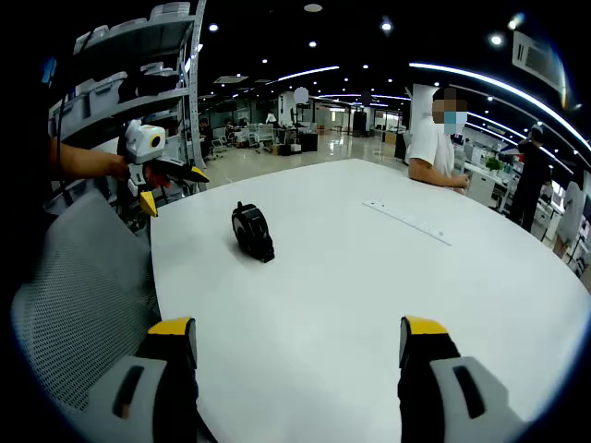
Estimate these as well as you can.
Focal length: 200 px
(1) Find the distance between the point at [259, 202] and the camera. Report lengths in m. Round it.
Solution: 0.56m
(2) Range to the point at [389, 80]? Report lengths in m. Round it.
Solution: 4.02m
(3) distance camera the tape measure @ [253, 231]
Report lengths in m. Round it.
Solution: 0.34m
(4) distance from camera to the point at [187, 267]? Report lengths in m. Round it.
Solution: 0.33m
